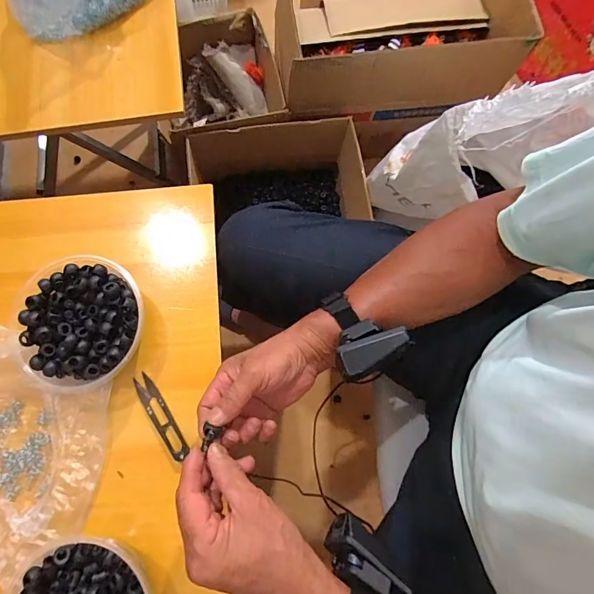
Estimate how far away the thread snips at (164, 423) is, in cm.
42.4
